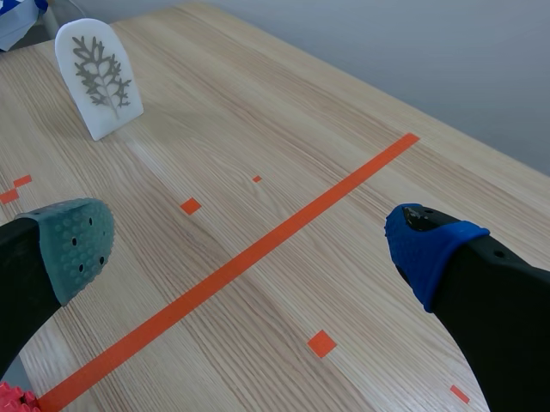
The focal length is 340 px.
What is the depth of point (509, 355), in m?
0.067
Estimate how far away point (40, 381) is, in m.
0.280
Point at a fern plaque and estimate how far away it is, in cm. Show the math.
Pixel: (100, 78)
Edge pixels: (74, 20), (121, 125)
Span in pixels = √((121 − 74)² + (125 − 20)²) = 115 px
Physical span ≈ 14.3 cm
Distance = focal length × physical span / span in pixels = 340 × 14.3 / 115 = 42.3 cm
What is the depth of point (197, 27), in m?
0.719
